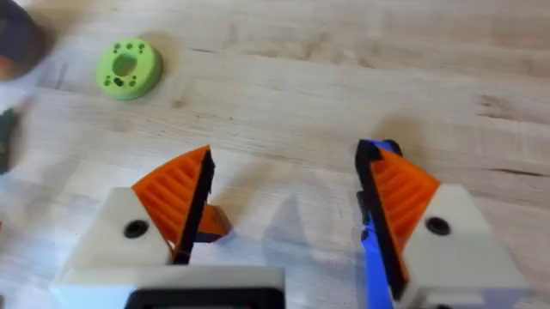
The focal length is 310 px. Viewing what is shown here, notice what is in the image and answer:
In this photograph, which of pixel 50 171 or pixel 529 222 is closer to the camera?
pixel 529 222

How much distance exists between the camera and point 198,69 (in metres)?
0.446

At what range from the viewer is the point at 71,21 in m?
0.521

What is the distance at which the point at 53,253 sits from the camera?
0.388 meters

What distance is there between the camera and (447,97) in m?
0.371

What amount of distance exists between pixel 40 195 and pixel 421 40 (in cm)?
53.9

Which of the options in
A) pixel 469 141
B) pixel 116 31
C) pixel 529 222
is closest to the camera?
pixel 529 222

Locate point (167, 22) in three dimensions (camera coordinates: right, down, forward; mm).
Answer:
(-172, -197, 485)

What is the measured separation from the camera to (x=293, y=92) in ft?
1.339

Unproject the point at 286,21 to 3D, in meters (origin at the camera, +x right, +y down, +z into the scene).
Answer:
(0.011, -0.184, 0.447)

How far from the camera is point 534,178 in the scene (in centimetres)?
32.8

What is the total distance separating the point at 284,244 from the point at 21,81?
1.592ft

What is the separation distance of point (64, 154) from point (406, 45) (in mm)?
482

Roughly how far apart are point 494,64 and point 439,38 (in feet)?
0.233

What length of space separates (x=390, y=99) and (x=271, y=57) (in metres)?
0.166

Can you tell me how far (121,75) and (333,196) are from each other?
353mm

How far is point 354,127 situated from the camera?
379 mm

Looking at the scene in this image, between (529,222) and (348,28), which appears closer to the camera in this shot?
(529,222)

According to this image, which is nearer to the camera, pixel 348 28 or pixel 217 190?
pixel 217 190

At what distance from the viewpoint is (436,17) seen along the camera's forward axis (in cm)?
40.8

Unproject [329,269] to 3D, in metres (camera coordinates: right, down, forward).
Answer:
(0.053, 0.125, 0.331)

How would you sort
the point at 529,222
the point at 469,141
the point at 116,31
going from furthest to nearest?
the point at 116,31, the point at 469,141, the point at 529,222

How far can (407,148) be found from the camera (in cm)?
35.9
